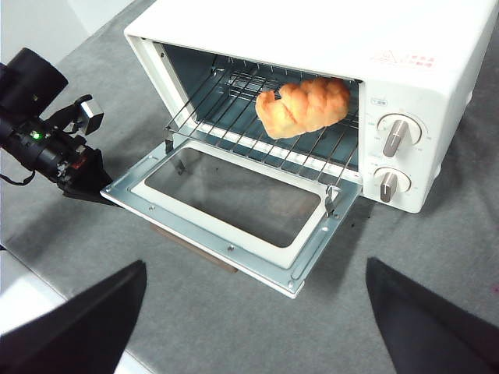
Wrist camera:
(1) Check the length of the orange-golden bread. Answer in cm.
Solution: That's around 10.5 cm.
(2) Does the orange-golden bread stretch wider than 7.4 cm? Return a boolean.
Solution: false
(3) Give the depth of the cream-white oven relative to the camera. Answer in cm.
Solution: I'd say 33.2 cm.
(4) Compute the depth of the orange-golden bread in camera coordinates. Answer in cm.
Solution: Maybe 38.7 cm.
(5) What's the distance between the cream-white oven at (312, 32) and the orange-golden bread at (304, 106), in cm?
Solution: Best guess: 7.9 cm.
